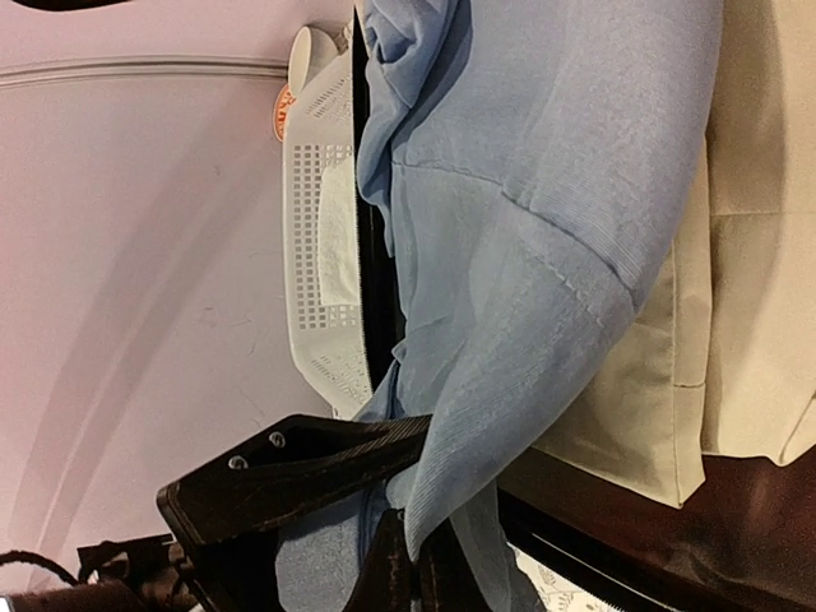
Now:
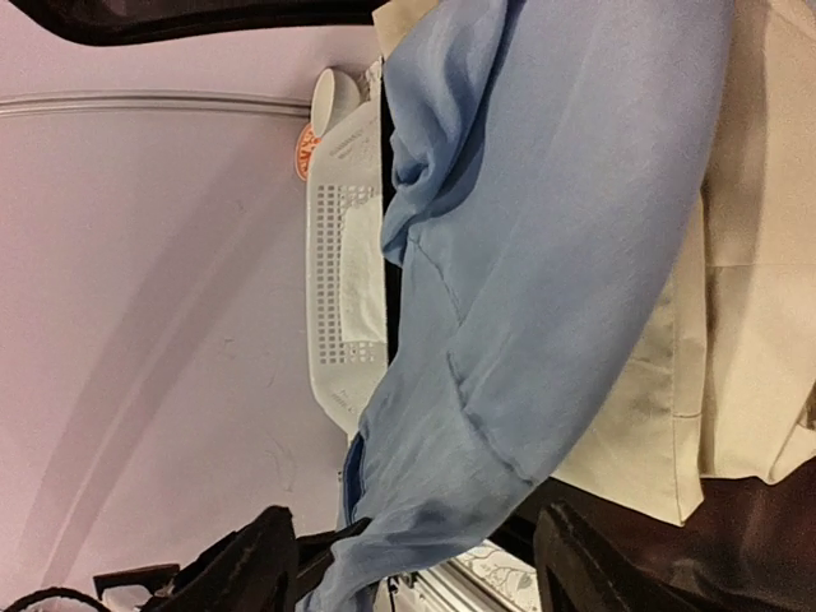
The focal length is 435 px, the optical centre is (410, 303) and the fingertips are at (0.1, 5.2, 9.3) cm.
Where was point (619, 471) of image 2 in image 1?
[610, 446]
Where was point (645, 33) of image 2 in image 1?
out of view
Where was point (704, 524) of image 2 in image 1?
[704, 506]
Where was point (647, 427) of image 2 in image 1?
[642, 398]
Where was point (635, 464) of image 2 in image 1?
[629, 439]
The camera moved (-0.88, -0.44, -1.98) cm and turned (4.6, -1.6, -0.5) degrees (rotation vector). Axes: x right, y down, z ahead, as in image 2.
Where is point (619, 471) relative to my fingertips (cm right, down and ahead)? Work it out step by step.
Match in image 1: (610, 446)
Lens distortion: too large to triangulate
Estimated depth ~ 15.1 cm
Right of the camera ~ 8.3 cm
Down from the camera ~ 6.7 cm
Offset = (right, down, depth) - fingertips = (8.3, 6.7, 15.1) - (0.1, 5.2, 9.3) = (8.2, 1.5, 5.8) cm
Between the fingers? no
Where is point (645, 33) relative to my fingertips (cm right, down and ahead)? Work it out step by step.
Match in image 1: out of view, so can't triangulate
Estimated depth ~ 9.3 cm
Right of the camera ~ 6.6 cm
Down from the camera ~ -7.6 cm
Offset = (right, down, depth) - fingertips = (6.6, -7.6, 9.3) - (0.1, 5.2, 9.3) = (6.5, -12.8, 0.0) cm
Between the fingers? no
